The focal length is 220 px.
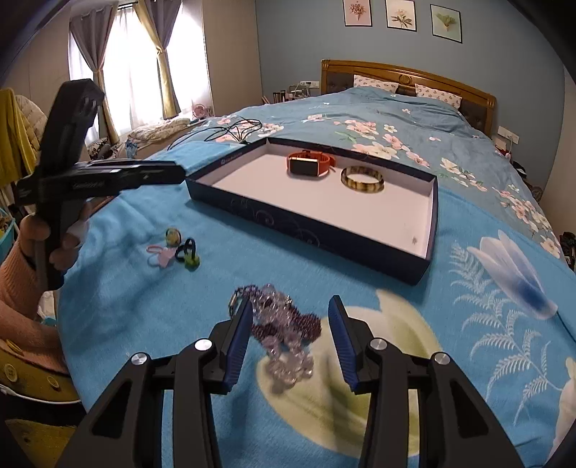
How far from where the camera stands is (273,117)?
1.015 m

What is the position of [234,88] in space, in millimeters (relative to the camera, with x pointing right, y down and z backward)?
(-659, -1937, -2079)

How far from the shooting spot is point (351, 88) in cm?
156.1

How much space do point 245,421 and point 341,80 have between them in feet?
8.217

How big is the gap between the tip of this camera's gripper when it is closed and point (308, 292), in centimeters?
4.2

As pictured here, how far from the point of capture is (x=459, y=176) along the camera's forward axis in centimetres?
53.3

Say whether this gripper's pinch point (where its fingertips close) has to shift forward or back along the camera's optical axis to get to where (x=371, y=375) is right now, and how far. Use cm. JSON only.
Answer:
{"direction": "back", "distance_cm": 6.5}

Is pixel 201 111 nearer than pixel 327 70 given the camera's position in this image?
No

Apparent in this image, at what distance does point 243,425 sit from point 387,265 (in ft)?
0.516

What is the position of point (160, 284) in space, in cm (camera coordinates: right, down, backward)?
(-11.9, 3.3, -17.9)

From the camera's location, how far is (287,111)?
107.7 centimetres

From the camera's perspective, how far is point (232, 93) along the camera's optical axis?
6.901 ft

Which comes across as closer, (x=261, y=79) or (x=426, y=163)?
(x=426, y=163)

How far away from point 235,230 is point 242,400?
0.165 m

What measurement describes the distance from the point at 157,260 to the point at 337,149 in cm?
29.3

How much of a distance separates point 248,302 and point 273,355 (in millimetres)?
47

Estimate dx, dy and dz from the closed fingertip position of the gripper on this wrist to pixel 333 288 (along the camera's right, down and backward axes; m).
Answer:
(0.034, -0.006, -0.041)

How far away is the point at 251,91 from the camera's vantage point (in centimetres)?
228.4

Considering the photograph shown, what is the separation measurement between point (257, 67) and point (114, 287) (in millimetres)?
3085

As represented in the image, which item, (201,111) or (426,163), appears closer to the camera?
(426,163)

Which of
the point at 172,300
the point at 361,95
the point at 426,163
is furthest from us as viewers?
the point at 361,95

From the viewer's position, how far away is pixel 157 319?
0.153 metres

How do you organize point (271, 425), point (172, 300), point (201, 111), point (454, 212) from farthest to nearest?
point (201, 111) → point (454, 212) → point (172, 300) → point (271, 425)

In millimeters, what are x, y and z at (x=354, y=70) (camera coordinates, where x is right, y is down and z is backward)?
(646, -1775, -1581)

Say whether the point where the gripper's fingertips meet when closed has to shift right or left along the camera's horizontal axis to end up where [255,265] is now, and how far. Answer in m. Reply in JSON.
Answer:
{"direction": "left", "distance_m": 0.031}

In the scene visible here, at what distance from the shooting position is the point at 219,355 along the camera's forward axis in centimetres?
7.4

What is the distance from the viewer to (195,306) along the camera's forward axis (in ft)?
0.534
